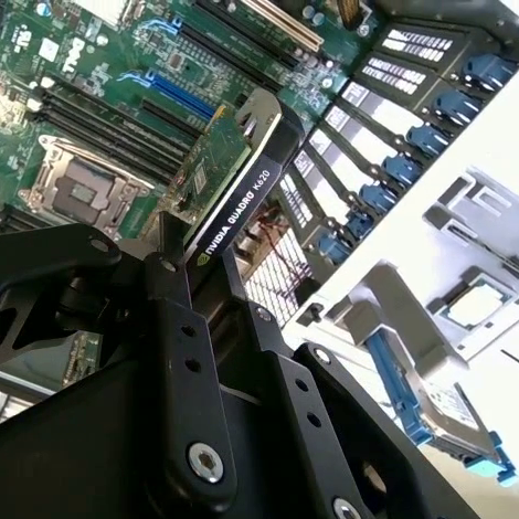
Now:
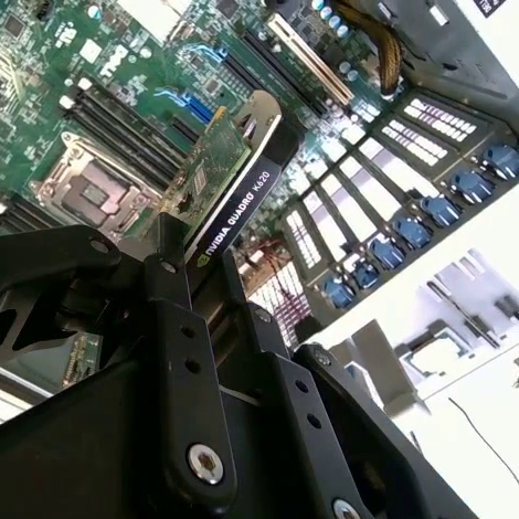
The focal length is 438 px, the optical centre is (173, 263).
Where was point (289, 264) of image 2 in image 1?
[289, 230]
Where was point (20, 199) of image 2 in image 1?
[13, 209]
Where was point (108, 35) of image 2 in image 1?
[62, 30]
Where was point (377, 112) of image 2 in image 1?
[354, 53]
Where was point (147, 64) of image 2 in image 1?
[106, 51]
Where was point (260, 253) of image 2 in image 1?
[258, 224]
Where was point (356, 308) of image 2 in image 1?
[350, 259]
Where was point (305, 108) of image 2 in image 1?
[276, 65]
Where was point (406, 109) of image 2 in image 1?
[385, 43]
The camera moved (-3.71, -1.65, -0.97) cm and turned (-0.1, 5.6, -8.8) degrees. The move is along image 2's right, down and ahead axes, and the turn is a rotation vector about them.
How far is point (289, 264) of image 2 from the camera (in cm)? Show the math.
Same point in image 1: (289, 230)
Lens distortion: small
Corrected for the turn = (289, 230) rotated by (0.1, -5.6, 8.8) degrees = (248, 244)
Shift in x = 248 - 289 = -41 px
Pixels from centre = 248 - 173 = 75 px
Depth = (focal length × move right - pixels from centre × move ahead) / shift = (438 × (-3.71) - 75 × (-0.97)) / (-41) = (-1624.98 - (-72.75)) / (-41) = -1552.23 / (-41) = 37.9 cm
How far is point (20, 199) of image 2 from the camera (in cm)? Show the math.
Same point in image 1: (13, 209)
Lens distortion: small
Corrected for the turn = (13, 209) rotated by (0.1, -5.6, 8.8) degrees = (-27, 178)
Shift in x = -27 - 20 = -47 px
Pixels from centre = -27 - 173 = -200 px
Depth = (focal length × move right - pixels from centre × move ahead) / shift = (438 × (-3.71) - (-200) × (-0.97)) / (-47) = (-1624.98 - 194) / (-47) = -1818.98 / (-47) = 38.7 cm
